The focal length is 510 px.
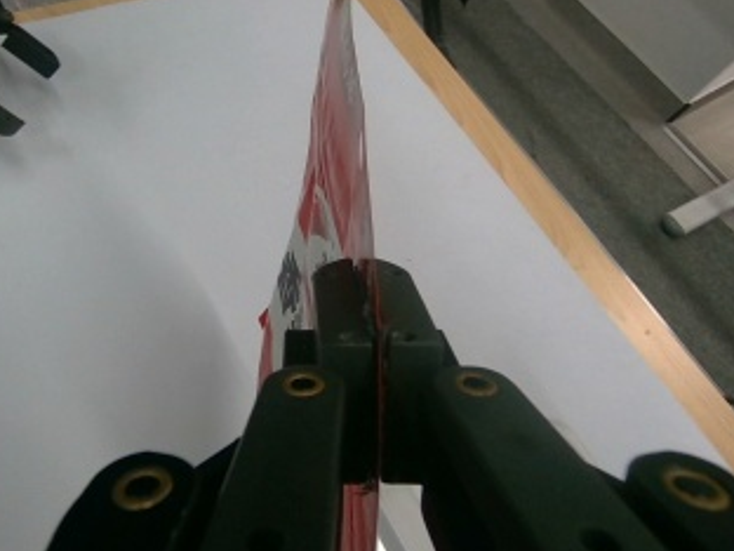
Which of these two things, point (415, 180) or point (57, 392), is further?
point (415, 180)

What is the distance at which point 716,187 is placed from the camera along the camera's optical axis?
159.7 centimetres

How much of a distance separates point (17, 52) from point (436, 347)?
46.1 centimetres

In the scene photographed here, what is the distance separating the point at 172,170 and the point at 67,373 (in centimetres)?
17.6

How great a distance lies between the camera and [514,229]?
471mm

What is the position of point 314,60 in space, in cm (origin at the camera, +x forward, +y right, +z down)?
(49.2, -5.2, -20.9)

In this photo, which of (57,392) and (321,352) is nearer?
(321,352)

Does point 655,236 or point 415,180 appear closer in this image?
point 415,180

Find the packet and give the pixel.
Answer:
[335, 191]

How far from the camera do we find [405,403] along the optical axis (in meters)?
0.08

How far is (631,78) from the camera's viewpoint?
5.497 ft

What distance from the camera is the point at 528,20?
1.71 metres

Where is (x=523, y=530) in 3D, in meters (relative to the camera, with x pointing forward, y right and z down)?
(0.050, 0.015, 0.024)

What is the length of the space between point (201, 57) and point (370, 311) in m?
0.45

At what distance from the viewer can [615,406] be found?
42.6 cm

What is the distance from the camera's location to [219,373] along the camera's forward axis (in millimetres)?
349

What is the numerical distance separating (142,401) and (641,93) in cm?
180.0

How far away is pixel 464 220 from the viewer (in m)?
0.46
